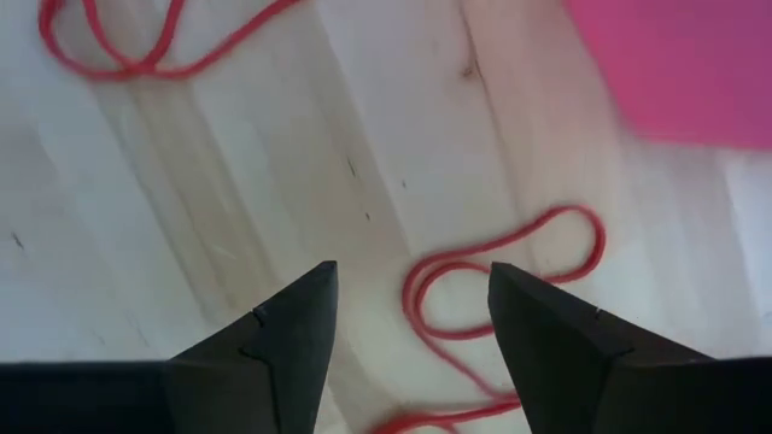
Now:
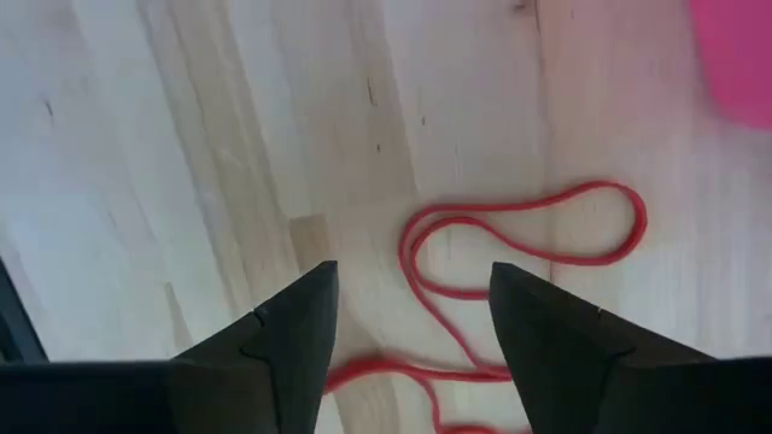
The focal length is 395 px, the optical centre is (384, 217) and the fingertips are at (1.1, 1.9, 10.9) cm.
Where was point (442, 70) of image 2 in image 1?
[411, 137]
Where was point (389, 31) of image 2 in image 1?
[359, 110]
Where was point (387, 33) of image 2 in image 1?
[358, 112]
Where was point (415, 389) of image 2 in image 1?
out of view
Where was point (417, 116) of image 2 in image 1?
[397, 180]
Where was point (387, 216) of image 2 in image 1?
[387, 276]
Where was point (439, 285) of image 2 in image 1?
[446, 331]
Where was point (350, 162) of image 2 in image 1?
[343, 233]
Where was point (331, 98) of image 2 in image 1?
[315, 178]
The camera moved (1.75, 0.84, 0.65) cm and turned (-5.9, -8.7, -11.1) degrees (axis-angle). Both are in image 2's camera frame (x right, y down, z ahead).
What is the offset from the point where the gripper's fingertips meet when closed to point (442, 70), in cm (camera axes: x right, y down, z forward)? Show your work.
Same point in image 1: (411, 137)
Lens distortion: small
With the camera's turn undone = (411, 137) rotated by (5.9, 8.7, 11.1) degrees = (494, 104)
Disparity in x = 494 - 442 = 52 px
Pixels from centre = 494 - 384 = 110 px
Depth = (focal length × move right - pixels from centre × move ahead) / disparity = (395 × 1.75 - 110 × 0.65) / 52 = (691.25 - 71.5) / 52 = 619.75 / 52 = 11.9 cm
Right of the camera = (x - centre x) × depth / focal length = (442 - 384) × 11.9 / 395 = 1.7 cm
Down from the camera = (y - centre y) × depth / focal length = (70 - 217) × 11.9 / 395 = -4.4 cm
From the fingertips = (right, down, depth) - fingertips = (1.7, -4.4, 11.9) - (1.1, 1.9, 10.9) = (0.6, -6.3, 1.0) cm
Would closing now pinch that exact spot? no
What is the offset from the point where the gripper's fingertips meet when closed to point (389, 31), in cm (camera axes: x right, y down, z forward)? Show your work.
Same point in image 1: (359, 110)
Lens distortion: small
With the camera's turn undone = (359, 110) rotated by (5.9, 8.7, 11.1) degrees = (445, 67)
Disparity in x = 445 - 389 = 56 px
Pixels from centre = 445 - 384 = 61 px
Depth = (focal length × move right - pixels from centre × move ahead) / disparity = (395 × 1.75 - 61 × 0.65) / 56 = (691.25 - 39.65) / 56 = 651.6 / 56 = 11.6 cm
Right of the camera = (x - centre x) × depth / focal length = (389 - 384) × 11.6 / 395 = 0.1 cm
Down from the camera = (y - centre y) × depth / focal length = (31 - 217) × 11.6 / 395 = -5.5 cm
From the fingertips = (right, down, depth) - fingertips = (0.1, -5.5, 11.6) - (1.1, 1.9, 10.9) = (-1.0, -7.4, 0.7) cm
Would closing now pinch that exact spot? no
